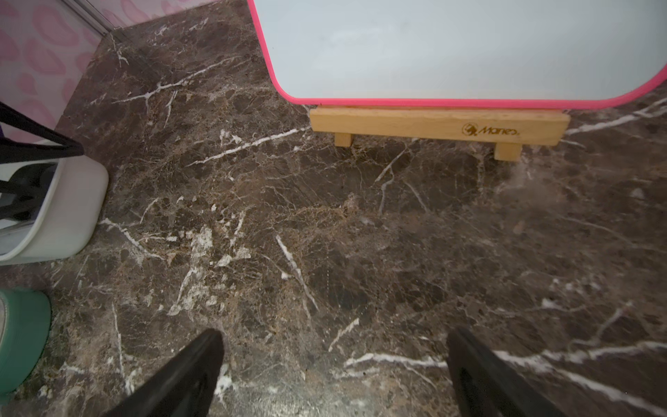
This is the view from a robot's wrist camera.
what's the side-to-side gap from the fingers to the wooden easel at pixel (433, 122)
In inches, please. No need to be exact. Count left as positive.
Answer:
-3
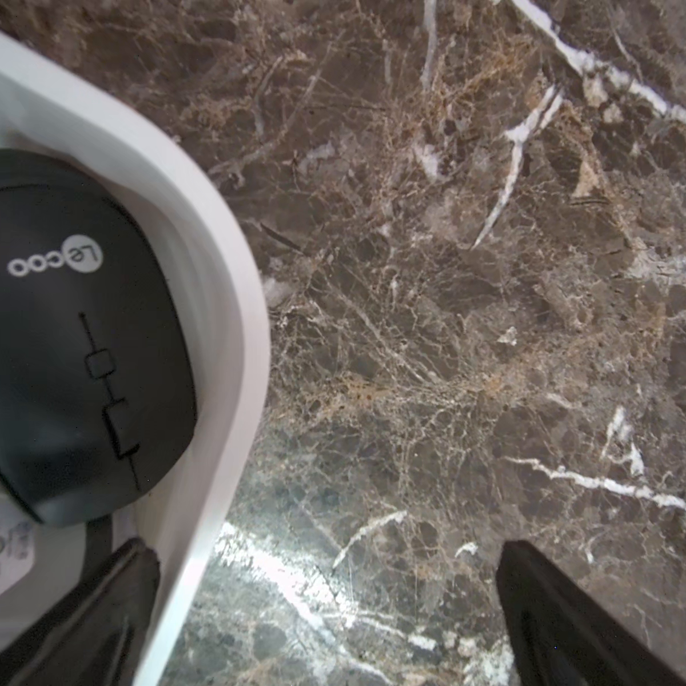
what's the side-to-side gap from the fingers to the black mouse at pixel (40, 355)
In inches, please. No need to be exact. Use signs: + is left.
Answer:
3
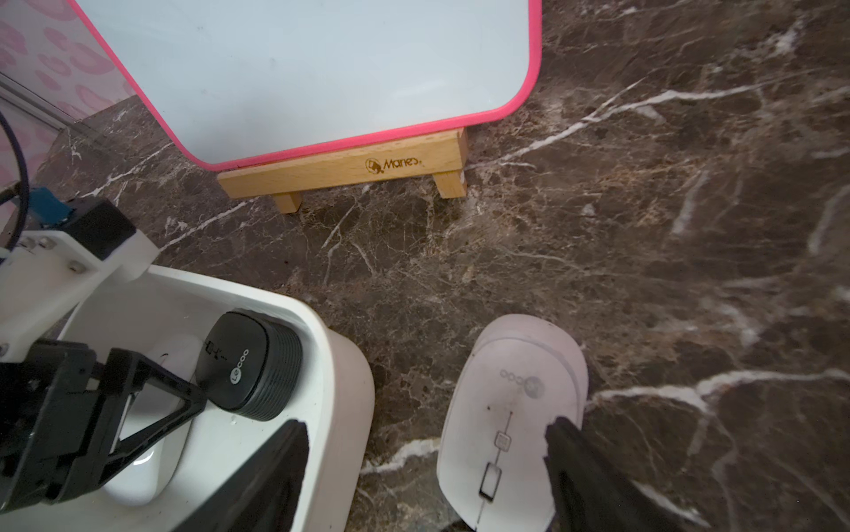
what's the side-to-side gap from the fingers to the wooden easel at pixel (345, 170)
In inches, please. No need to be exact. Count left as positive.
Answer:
2
